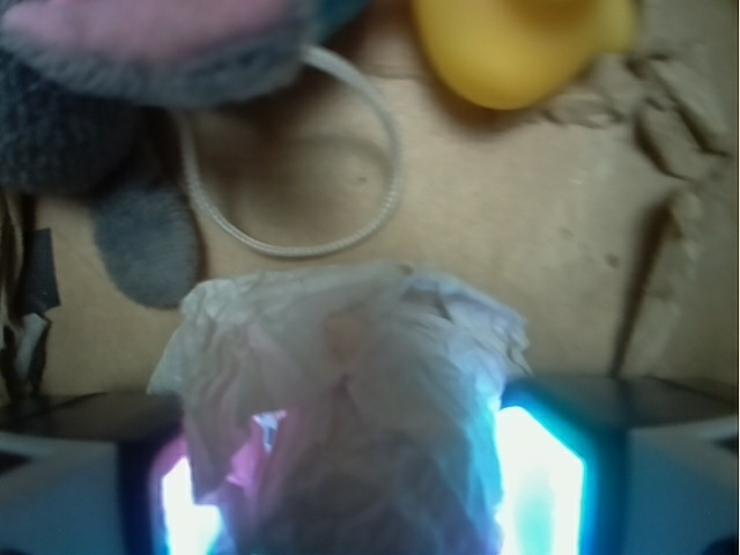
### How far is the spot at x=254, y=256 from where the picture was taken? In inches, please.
2.3 in from the camera.

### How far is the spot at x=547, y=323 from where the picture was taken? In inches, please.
2.4 in from the camera.

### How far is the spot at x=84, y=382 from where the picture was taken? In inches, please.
2.4 in from the camera.

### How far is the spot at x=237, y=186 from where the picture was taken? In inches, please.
2.3 in from the camera.

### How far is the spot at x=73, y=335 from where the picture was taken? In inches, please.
2.4 in from the camera.

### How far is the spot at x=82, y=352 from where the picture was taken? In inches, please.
2.4 in from the camera.

